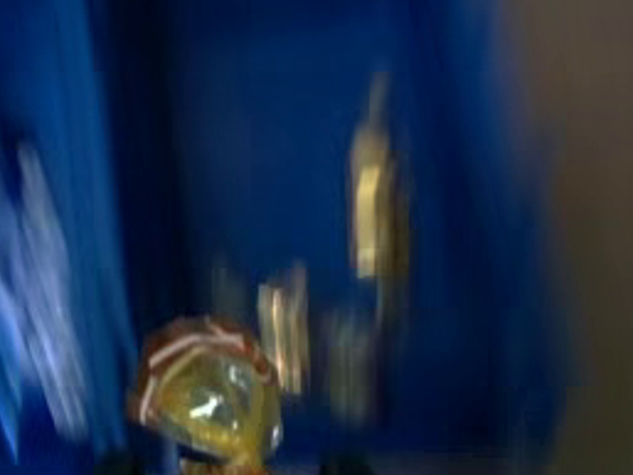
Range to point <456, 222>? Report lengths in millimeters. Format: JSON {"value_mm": 220}
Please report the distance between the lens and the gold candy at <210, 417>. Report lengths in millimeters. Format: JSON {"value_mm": 86}
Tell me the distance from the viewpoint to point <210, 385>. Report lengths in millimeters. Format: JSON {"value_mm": 87}
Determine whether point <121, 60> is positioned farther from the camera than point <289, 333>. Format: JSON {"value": false}
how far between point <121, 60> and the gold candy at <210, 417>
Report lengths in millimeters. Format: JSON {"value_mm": 151}
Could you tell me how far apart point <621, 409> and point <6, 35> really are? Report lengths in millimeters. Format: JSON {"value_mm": 229}
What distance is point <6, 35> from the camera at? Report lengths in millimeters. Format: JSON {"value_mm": 252}
